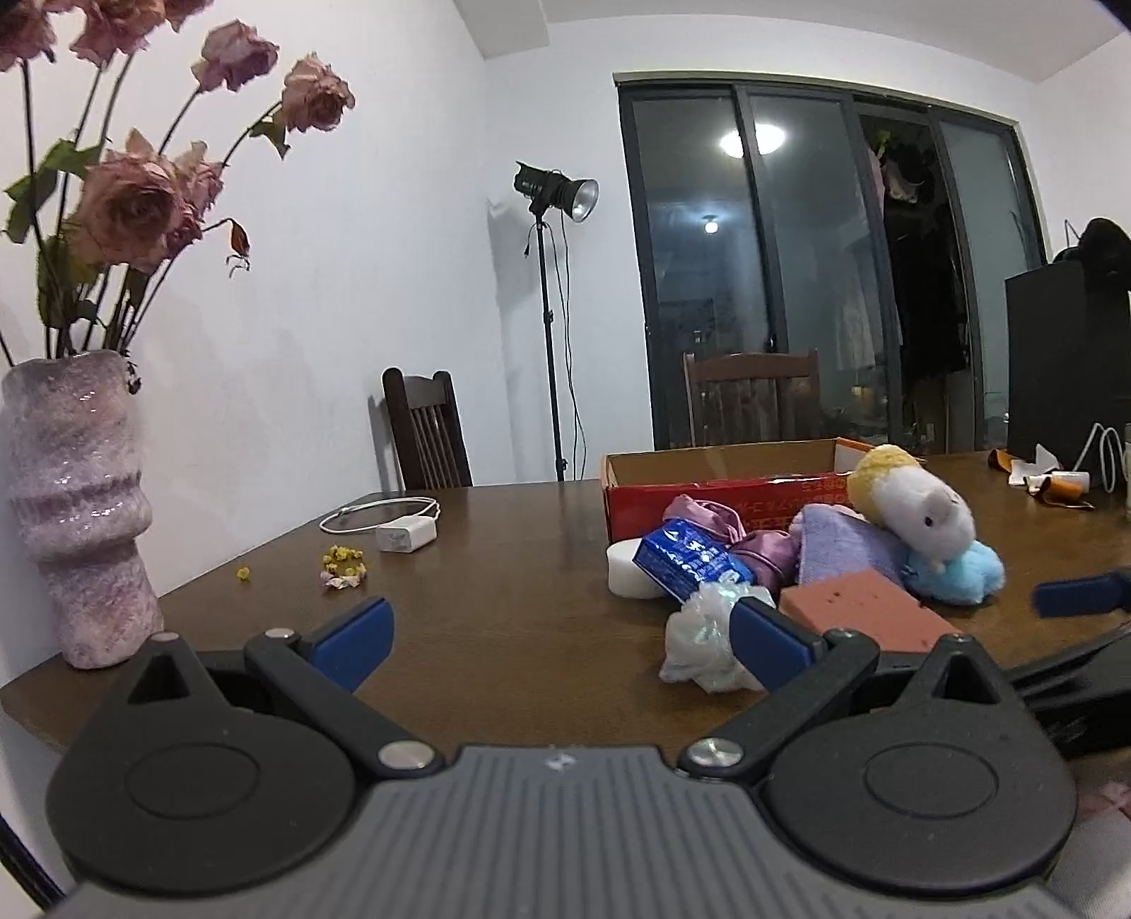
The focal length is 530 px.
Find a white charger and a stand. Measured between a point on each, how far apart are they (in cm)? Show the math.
White charger: pixel (407, 534), depth ≈ 55.5 cm
Stand: pixel (548, 318), depth ≈ 196.4 cm
Difference in the image plane ≈ 66.8 cm
Depth difference = 196.4 − 55.5 = 140.9 cm
Straight-line distance = √(difference in the image plane² + depth difference²) = √(66.8² + 140.9²) = 155.9 cm
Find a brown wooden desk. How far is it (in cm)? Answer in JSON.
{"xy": [524, 566], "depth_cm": 49.0}
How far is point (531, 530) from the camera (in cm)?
61.4
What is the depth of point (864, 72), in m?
1.71
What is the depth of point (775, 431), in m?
1.48
